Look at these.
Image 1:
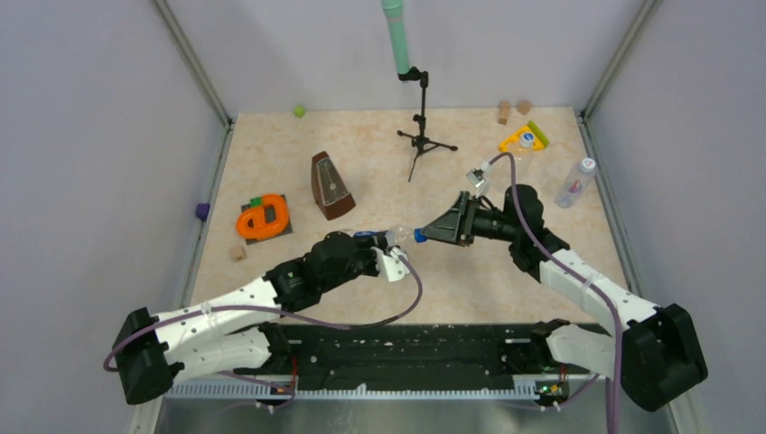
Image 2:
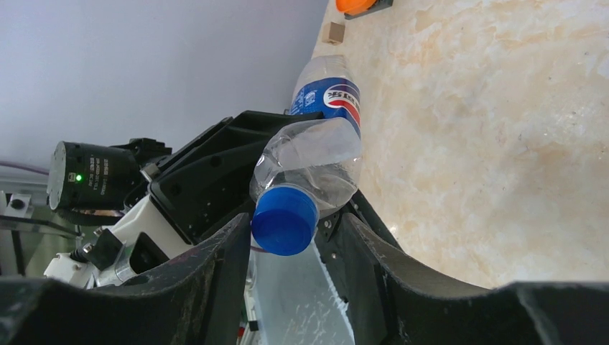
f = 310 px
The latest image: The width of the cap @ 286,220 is 27 mm.
